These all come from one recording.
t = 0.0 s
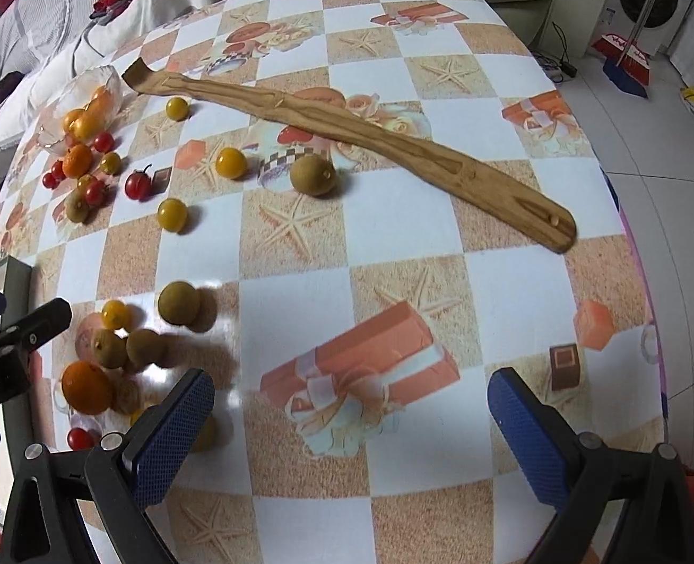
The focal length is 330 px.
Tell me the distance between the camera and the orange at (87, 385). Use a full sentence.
The camera sees the orange at (87, 385) at a depth of 5.9 inches.
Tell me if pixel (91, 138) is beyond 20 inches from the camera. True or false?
False
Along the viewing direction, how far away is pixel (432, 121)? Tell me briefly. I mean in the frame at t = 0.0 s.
Pixel (432, 121) sits 8.2 inches from the camera.
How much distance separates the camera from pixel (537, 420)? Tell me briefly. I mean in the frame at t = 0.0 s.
Pixel (537, 420) is at a depth of 2.9 inches.
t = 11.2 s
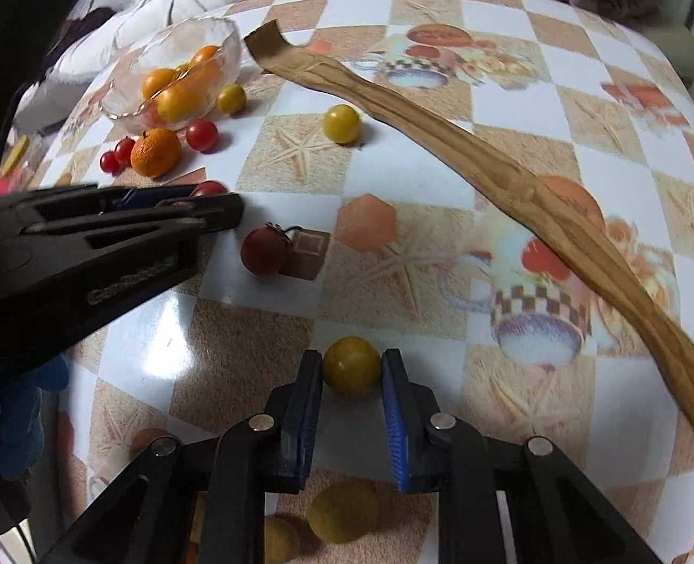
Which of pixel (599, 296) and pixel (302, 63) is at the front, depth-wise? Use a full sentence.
Out of pixel (599, 296) and pixel (302, 63), closest to the camera is pixel (599, 296).
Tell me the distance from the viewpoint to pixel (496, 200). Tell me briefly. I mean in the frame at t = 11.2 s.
The depth of pixel (496, 200) is 5.6 inches.
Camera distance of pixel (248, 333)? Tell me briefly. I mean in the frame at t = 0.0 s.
Along the camera's viewing axis, pixel (248, 333) is 7.0 inches out.
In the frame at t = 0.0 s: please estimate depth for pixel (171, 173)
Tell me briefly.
Looking through the camera, pixel (171, 173) is about 8.8 inches away.
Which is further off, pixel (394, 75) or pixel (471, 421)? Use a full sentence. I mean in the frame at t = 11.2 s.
Of pixel (394, 75) and pixel (471, 421), the more remote from the camera is pixel (394, 75).
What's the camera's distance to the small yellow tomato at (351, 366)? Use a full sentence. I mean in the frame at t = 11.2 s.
Seen from the camera, the small yellow tomato at (351, 366) lies at a depth of 4.4 inches.
